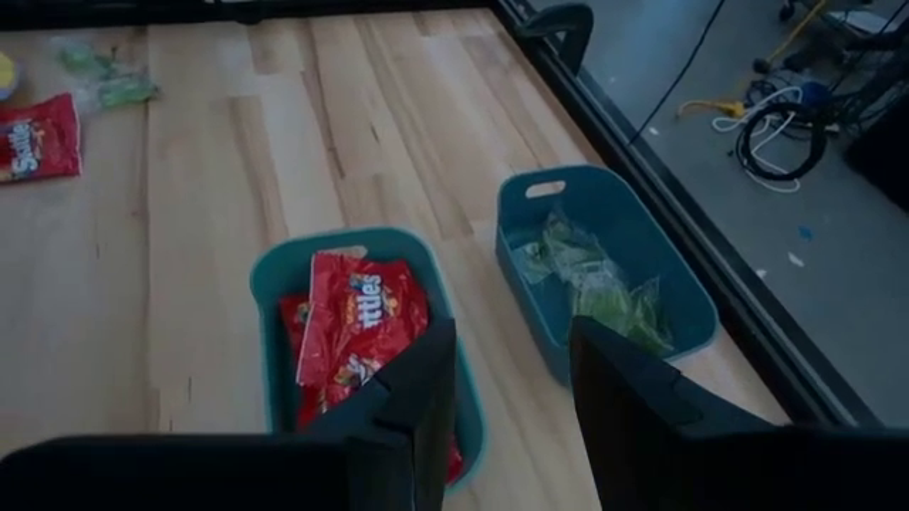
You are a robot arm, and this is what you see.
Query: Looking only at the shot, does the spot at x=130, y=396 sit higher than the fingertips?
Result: No.
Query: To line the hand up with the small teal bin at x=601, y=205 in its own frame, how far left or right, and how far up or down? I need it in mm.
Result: Right: 98 millimetres and down: 31 millimetres.
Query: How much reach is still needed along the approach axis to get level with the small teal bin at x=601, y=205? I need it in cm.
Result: 25.1 centimetres.
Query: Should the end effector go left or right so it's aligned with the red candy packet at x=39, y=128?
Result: Left.
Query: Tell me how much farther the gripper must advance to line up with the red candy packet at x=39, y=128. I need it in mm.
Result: 271 millimetres.
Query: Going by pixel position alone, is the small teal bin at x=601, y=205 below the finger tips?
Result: No.
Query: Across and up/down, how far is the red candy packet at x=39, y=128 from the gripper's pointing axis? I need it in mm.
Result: Left: 338 millimetres and up: 25 millimetres.
